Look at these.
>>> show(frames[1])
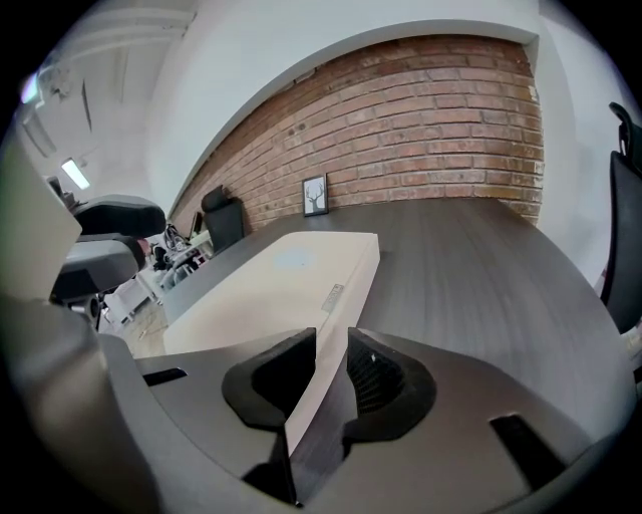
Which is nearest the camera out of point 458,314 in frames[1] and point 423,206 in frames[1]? point 458,314 in frames[1]
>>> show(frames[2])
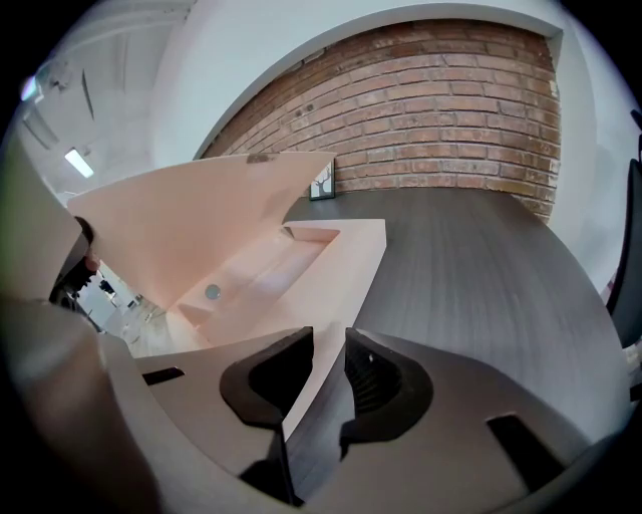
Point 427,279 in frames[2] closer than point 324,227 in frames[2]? yes
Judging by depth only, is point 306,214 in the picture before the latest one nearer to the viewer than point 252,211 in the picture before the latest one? yes
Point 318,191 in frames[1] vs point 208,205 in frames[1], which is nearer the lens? point 318,191 in frames[1]
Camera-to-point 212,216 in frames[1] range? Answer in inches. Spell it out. forty-five inches
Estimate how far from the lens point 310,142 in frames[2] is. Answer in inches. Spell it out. twenty-five inches
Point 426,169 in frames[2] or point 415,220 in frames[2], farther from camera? point 426,169 in frames[2]
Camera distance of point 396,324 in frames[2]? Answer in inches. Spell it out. six inches
